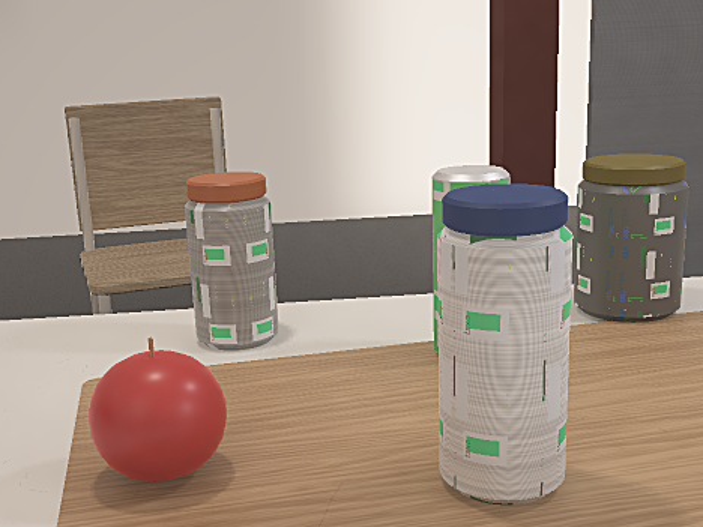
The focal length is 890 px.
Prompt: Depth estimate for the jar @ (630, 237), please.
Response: 27.0 inches

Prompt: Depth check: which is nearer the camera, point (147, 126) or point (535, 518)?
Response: point (535, 518)

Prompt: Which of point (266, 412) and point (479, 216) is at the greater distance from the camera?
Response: point (266, 412)

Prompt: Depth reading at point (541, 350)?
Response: 16.4 inches

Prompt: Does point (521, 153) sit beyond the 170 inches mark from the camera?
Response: nope

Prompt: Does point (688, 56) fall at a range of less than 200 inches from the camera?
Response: yep

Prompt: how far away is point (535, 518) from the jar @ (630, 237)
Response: 12.6 inches

